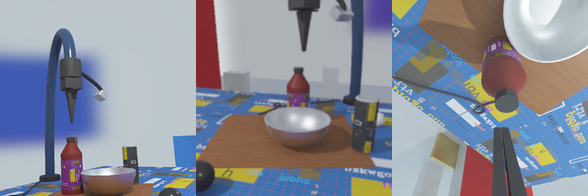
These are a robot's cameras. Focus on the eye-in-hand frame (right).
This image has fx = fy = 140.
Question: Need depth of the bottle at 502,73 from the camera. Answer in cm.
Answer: 18.9 cm

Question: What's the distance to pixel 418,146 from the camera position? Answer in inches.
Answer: 82.8 in

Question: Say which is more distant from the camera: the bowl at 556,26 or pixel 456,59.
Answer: Pixel 456,59

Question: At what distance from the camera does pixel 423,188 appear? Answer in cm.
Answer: 210.9 cm

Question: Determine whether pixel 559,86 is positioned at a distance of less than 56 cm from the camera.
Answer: Yes

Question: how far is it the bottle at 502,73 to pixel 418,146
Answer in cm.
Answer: 233.5 cm

